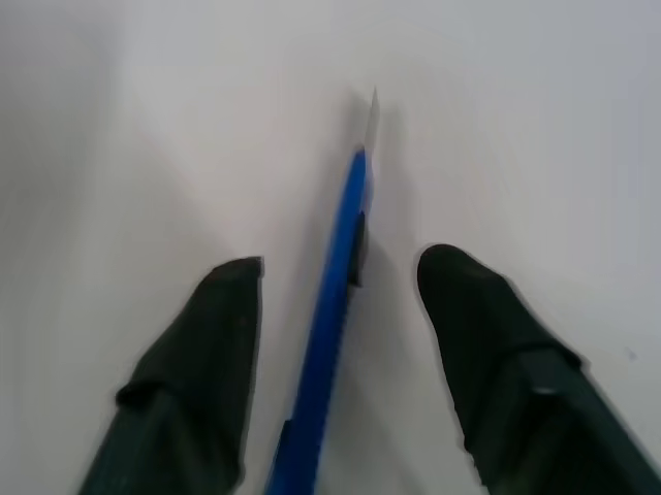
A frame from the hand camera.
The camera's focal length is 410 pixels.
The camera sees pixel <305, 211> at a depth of 14.6 cm.
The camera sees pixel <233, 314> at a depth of 7.4 cm.
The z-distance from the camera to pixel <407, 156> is 16.2 cm.
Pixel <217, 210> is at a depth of 14.9 cm.
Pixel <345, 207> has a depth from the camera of 12.9 cm.
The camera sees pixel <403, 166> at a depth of 15.8 cm.
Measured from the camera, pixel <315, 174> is 15.7 cm away.
